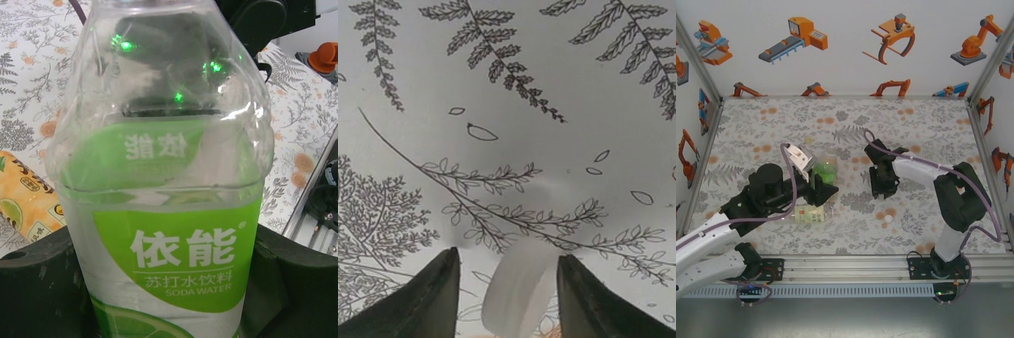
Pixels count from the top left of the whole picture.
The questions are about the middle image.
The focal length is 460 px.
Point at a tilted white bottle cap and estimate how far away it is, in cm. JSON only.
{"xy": [522, 286], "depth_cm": 14.7}
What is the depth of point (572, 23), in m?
0.106
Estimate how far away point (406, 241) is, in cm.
15.5
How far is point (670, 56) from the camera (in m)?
0.109
